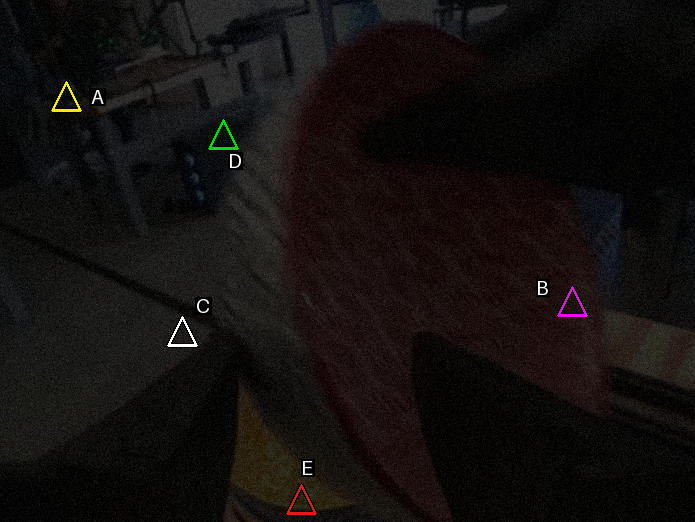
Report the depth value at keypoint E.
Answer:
23.9 cm
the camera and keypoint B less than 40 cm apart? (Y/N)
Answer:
Y
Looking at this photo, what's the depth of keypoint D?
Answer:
316.8 cm
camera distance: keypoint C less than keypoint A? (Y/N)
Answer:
Y
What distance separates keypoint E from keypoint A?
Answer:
355.1 cm
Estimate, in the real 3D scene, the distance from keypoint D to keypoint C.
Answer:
149.3 cm
